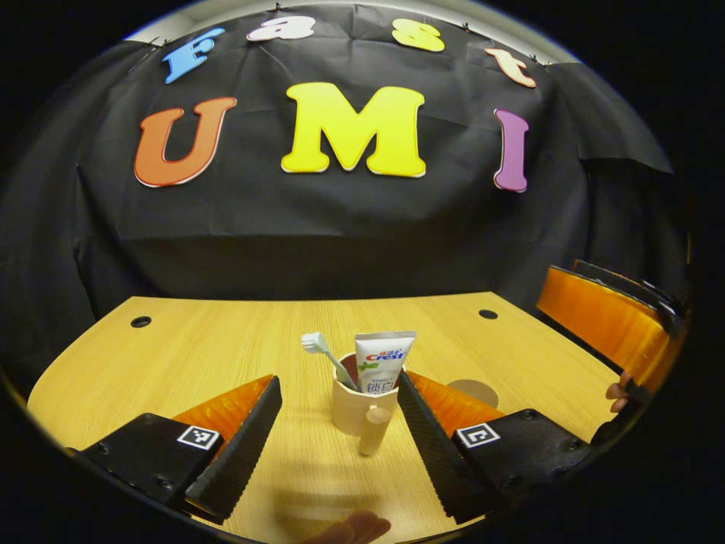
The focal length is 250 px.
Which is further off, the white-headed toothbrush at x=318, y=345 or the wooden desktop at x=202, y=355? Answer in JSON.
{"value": "wooden desktop"}

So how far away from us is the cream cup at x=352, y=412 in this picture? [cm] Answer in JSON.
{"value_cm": 18.6}

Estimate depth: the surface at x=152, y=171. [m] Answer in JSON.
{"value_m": 0.364}

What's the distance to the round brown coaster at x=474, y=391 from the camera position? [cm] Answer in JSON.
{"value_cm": 27.2}

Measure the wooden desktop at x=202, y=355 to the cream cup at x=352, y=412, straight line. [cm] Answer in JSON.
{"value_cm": 26.4}

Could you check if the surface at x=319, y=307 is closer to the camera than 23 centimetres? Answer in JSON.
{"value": false}

